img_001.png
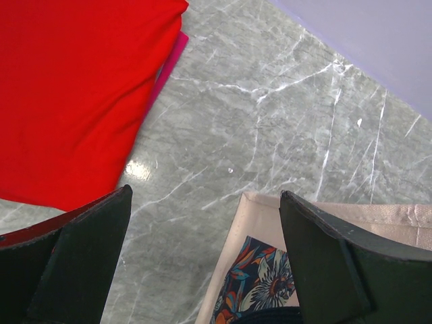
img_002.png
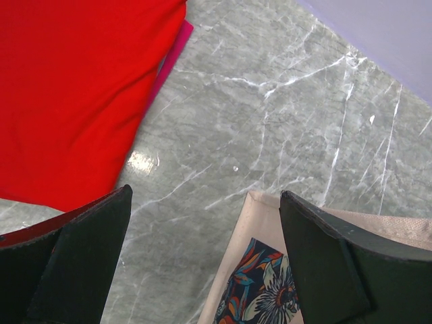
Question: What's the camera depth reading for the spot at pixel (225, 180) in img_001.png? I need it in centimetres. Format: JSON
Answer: {"estimate_cm": 36.8}

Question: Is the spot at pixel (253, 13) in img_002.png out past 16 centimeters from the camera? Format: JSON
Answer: {"estimate": true}

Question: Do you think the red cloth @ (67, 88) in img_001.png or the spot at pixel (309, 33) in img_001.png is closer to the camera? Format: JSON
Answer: {"estimate": "red cloth @ (67, 88) in img_001.png"}

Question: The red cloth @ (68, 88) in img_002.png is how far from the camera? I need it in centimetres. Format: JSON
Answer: {"estimate_cm": 25.3}

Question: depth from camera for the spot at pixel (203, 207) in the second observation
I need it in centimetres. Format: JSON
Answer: {"estimate_cm": 33.9}

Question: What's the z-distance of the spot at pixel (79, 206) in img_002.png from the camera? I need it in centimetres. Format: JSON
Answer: {"estimate_cm": 26.2}

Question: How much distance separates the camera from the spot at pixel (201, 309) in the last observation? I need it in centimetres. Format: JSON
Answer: {"estimate_cm": 33.1}

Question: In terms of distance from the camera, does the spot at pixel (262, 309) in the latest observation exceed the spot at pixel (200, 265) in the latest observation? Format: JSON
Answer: {"estimate": false}

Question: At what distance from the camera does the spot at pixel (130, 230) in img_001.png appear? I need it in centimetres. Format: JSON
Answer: {"estimate_cm": 32.4}

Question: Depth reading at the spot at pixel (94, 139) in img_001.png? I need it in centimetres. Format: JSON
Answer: {"estimate_cm": 27.4}

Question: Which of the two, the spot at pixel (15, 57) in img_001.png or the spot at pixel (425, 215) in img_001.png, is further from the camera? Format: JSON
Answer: {"estimate": "spot at pixel (15, 57) in img_001.png"}

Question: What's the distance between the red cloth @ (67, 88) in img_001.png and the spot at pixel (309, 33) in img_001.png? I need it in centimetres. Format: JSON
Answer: {"estimate_cm": 37.7}

